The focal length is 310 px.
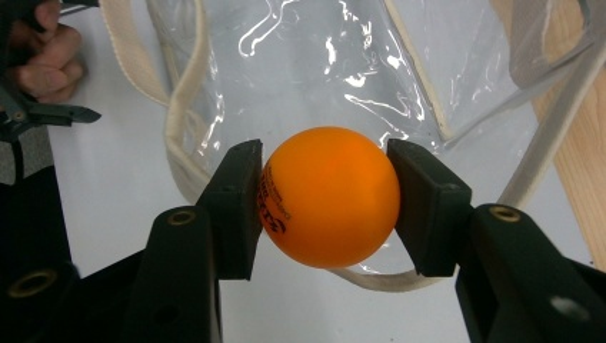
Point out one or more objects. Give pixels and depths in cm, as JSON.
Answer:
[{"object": "orange ping-pong ball", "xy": [329, 206], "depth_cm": 8.3}]

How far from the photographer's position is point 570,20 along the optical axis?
0.331 meters

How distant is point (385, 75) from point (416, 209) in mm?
267

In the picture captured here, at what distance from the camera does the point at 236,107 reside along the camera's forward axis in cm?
32.8

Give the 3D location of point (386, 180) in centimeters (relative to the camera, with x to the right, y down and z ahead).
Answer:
(2.4, 0.3, 8.9)

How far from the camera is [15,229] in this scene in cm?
43.7

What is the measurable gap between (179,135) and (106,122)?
282 mm

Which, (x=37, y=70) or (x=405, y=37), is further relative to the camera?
(x=405, y=37)

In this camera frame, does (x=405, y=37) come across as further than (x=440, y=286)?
Yes

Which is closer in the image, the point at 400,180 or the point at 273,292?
the point at 400,180

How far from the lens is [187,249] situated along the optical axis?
0.206 ft

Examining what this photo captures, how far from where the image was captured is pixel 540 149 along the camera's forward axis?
11.4cm

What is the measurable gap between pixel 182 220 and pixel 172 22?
347mm

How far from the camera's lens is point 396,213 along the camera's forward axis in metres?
0.091

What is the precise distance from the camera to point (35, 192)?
464 millimetres

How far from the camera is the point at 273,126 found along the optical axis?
1.060 ft

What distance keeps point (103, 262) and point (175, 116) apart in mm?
282

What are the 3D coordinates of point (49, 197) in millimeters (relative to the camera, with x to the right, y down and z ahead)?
(-374, 40, 455)
